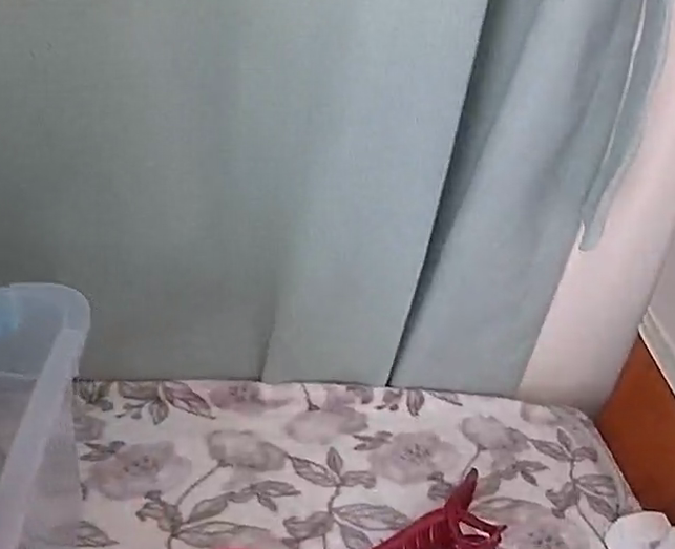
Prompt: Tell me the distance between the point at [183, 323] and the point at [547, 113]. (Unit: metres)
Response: The estimated distance from the point at [547, 113] to the point at [183, 323] is 0.314 metres.

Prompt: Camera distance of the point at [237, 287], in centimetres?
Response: From the viewpoint of this photo, the point at [237, 287] is 49.1 centimetres away.

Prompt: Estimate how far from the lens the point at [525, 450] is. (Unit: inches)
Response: From where the picture was taken, the point at [525, 450] is about 20.5 inches away.

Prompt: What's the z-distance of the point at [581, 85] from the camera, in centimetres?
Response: From where the picture was taken, the point at [581, 85] is about 41.5 centimetres away.

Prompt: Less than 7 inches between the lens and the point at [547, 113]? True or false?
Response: False.

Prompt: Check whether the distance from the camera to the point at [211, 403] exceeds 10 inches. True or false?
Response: True.

